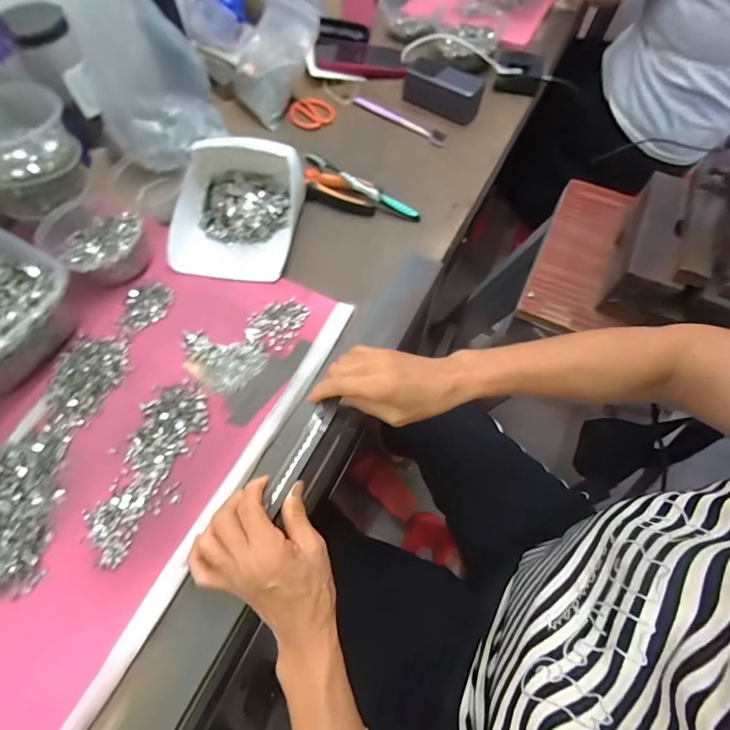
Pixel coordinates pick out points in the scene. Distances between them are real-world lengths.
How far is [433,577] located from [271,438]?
1.056 ft

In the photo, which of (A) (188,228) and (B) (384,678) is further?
(A) (188,228)

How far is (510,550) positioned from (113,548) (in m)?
0.475

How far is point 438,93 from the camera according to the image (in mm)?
656

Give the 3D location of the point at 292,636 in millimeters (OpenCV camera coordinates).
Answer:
(-54, 203, 299)

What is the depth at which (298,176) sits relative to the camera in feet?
1.693

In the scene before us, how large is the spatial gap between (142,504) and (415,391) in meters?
0.278

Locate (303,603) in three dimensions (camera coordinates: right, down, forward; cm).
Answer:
(-4.6, 17.9, 30.1)

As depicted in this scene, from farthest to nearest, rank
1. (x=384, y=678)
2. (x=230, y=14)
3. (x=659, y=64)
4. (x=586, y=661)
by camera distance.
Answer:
(x=659, y=64), (x=230, y=14), (x=384, y=678), (x=586, y=661)

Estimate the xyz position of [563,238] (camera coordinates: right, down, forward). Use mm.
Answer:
(299, -192, 605)

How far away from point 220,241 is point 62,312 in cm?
20.4

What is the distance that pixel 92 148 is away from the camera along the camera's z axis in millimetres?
620

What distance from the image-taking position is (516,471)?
573mm

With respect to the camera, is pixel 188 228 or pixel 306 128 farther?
pixel 306 128

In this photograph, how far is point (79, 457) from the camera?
1.309 feet

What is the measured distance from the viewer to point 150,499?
0.381 m

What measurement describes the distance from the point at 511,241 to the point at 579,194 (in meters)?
0.673

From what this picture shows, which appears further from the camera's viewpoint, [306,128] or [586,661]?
[306,128]

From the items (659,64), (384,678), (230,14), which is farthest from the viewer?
(659,64)

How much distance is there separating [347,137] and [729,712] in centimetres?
74.3

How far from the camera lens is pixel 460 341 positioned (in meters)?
1.192

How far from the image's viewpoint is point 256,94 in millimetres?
626

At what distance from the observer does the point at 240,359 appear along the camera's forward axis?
0.450 m
